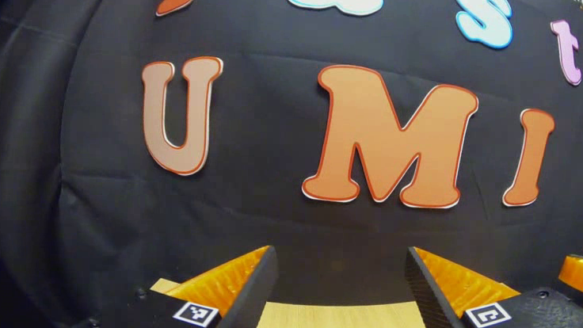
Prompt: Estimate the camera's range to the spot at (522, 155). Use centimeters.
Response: 43.0 centimeters.

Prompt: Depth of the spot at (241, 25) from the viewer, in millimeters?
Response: 513 millimeters.

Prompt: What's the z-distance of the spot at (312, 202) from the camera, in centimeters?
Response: 56.4 centimeters.

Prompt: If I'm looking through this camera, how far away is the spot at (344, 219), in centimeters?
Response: 56.3 centimeters.

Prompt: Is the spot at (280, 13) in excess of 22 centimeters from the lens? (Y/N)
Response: Y.

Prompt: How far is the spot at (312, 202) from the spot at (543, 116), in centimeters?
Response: 64.2 centimeters.

